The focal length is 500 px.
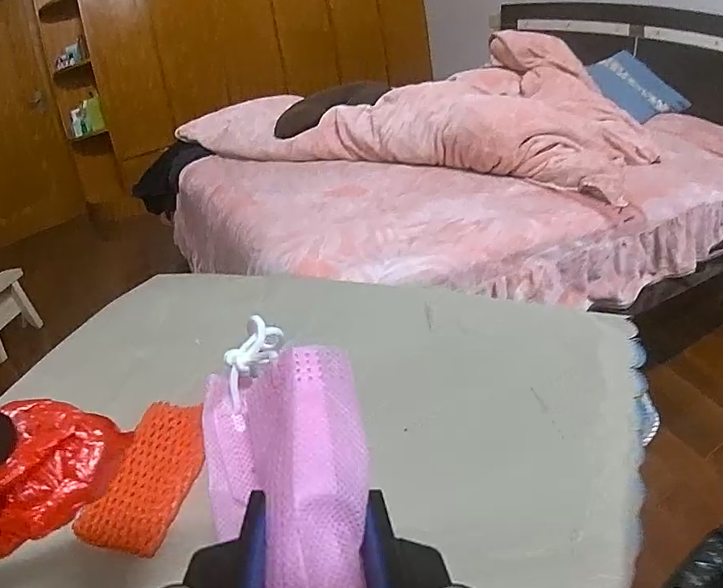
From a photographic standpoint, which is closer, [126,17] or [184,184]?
[184,184]

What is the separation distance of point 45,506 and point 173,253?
7.560ft

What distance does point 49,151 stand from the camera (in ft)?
9.508

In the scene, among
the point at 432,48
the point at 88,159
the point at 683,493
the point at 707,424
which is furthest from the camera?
the point at 432,48

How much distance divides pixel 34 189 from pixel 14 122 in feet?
1.784

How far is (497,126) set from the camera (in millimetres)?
991

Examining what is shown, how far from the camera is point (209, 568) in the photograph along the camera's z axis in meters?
0.079

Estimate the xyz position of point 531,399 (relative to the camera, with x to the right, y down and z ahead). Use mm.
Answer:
(126, 73, 342)

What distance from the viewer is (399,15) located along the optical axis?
3.181 meters

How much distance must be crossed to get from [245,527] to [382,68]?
11.898 feet

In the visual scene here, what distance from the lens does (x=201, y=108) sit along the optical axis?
285.5 cm

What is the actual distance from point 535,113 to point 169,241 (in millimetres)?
1984

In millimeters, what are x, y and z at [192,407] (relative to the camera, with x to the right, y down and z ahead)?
(-127, 83, 349)

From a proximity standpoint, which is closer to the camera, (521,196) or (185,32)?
(521,196)

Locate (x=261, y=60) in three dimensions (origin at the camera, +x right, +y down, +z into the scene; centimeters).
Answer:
(-59.9, -153.7, 290.8)

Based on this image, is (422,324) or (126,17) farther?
(126,17)

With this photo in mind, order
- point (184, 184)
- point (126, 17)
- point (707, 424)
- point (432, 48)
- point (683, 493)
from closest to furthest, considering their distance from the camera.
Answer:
point (683, 493) → point (707, 424) → point (184, 184) → point (126, 17) → point (432, 48)

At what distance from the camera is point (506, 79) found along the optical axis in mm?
1420

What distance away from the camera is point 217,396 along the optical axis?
14.1 cm

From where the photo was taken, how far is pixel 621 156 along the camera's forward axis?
1061 millimetres

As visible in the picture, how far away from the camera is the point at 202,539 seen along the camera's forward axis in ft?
0.842

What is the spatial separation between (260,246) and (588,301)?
0.612 m

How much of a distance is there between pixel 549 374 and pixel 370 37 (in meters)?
3.383
